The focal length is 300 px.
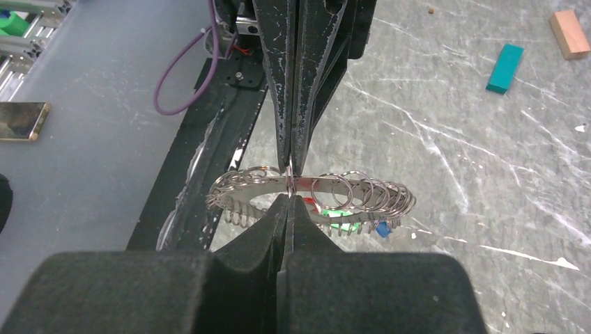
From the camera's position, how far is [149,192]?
45.3 cm

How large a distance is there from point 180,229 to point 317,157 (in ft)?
0.716

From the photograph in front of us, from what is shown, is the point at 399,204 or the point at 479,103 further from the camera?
the point at 479,103

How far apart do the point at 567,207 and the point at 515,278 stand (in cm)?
11.0

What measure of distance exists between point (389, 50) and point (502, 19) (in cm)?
17.8

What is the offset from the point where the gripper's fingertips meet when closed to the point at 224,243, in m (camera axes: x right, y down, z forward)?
(-0.098, 0.087, 0.261)

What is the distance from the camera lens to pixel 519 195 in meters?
0.371

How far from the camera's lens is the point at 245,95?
48.8 cm

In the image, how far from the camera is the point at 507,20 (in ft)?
1.513

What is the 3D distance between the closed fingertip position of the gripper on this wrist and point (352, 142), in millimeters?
298

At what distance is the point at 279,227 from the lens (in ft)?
0.330

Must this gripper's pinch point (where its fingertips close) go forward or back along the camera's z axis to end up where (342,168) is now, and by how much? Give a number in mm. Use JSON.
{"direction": "forward", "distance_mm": 271}

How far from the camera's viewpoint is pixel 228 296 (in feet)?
0.137

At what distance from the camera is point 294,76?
13.6 centimetres

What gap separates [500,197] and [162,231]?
1.476ft

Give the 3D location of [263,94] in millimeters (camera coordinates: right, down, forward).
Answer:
(-59, -113, 484)

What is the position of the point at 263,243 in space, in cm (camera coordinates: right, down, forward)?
(-1.1, 2.2, 8.6)

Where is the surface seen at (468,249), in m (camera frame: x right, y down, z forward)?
(0.201, 0.100, 0.359)

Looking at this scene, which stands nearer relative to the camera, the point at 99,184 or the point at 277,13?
the point at 277,13

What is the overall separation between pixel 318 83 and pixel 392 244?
29.2 centimetres

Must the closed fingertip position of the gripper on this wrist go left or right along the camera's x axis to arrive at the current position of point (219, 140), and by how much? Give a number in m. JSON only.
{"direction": "left", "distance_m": 0.119}

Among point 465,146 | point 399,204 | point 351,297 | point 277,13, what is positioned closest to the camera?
point 351,297

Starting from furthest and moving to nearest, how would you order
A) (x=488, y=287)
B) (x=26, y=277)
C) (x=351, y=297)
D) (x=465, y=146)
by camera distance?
1. (x=26, y=277)
2. (x=465, y=146)
3. (x=488, y=287)
4. (x=351, y=297)

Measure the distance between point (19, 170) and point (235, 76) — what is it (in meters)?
0.404

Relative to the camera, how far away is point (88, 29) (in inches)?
24.09

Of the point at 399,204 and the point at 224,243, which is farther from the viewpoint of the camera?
the point at 224,243

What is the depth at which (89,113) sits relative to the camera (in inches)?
20.85
